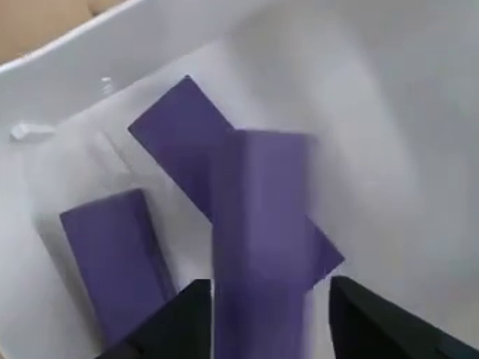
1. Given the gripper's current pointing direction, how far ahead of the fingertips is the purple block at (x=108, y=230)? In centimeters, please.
Roughly 3.5 centimeters.
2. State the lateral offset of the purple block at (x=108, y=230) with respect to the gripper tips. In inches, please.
Left: 1.9 inches.
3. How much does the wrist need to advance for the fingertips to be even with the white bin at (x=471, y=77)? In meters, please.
Roughly 0.057 meters.
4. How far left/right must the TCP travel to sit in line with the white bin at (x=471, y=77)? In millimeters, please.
Right: 67 millimeters.
